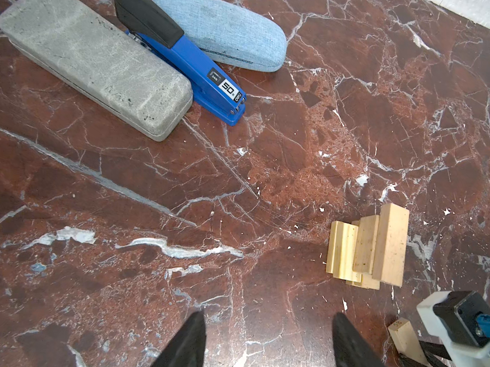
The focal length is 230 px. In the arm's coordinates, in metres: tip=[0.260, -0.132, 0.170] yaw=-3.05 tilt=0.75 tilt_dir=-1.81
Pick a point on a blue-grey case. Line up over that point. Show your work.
Blue-grey case: at (226, 31)
Spot straight below the gripper: (225, 284)
Offset right in the image ~ -0.015 m
Offset up in the image ~ 0.262 m
Image right, in the arm's axes = (cos(yaw), sin(yaw)) = (cos(-3.05), sin(-3.05)) = (-0.996, -0.091)
Image up, in the arm's axes = (-sin(yaw), cos(yaw)) = (0.091, -0.996)
Move = offset right * image right + offset up * image up = -0.015 * (-0.996, -0.091) + 0.262 * (0.091, -0.996) = (0.039, -0.260) m
New position = tip + move = (0.260, -0.132) + (0.039, -0.260) = (0.299, -0.392) m
Distance to move = sqrt(0.039**2 + (-0.260)**2) = 0.263 m
Lined up before the move (within 0.02 m)? 0.263 >= 0.02, so no
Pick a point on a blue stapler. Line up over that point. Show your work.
Blue stapler: at (190, 63)
Spot straight below the gripper: (225, 284)
Offset right in the image ~ -0.049 m
Offset up in the image ~ 0.207 m
Image right, in the arm's axes = (cos(yaw), sin(yaw)) = (cos(-3.05), sin(-3.05)) = (-0.996, -0.091)
Image up, in the arm's axes = (-sin(yaw), cos(yaw)) = (0.091, -0.996)
Move = offset right * image right + offset up * image up = -0.049 * (-0.996, -0.091) + 0.207 * (0.091, -0.996) = (0.068, -0.202) m
New position = tip + move = (0.260, -0.132) + (0.068, -0.202) = (0.328, -0.334) m
Distance to move = sqrt(0.068**2 + (-0.202)**2) = 0.213 m
Lined up before the move (within 0.02 m)? 0.213 >= 0.02, so no
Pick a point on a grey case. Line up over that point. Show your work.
Grey case: at (96, 63)
Spot straight below the gripper: (225, 284)
Offset right in the image ~ -0.135 m
Offset up in the image ~ 0.196 m
Image right, in the arm's axes = (cos(yaw), sin(yaw)) = (cos(-3.05), sin(-3.05)) = (-0.996, -0.091)
Image up, in the arm's axes = (-sin(yaw), cos(yaw)) = (0.091, -0.996)
Move = offset right * image right + offset up * image up = -0.135 * (-0.996, -0.091) + 0.196 * (0.091, -0.996) = (0.152, -0.183) m
New position = tip + move = (0.260, -0.132) + (0.152, -0.183) = (0.412, -0.315) m
Distance to move = sqrt(0.152**2 + (-0.183)**2) = 0.238 m
Lined up before the move (within 0.02 m)? 0.238 >= 0.02, so no
